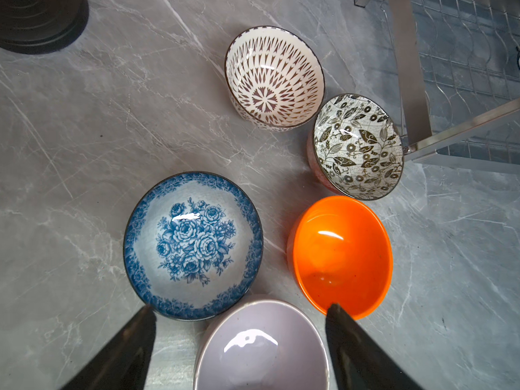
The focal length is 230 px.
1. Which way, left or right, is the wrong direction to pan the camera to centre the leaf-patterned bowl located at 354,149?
Left.
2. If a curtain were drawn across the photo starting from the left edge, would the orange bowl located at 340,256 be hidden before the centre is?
No.
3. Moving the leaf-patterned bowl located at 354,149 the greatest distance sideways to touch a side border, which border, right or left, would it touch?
Left.
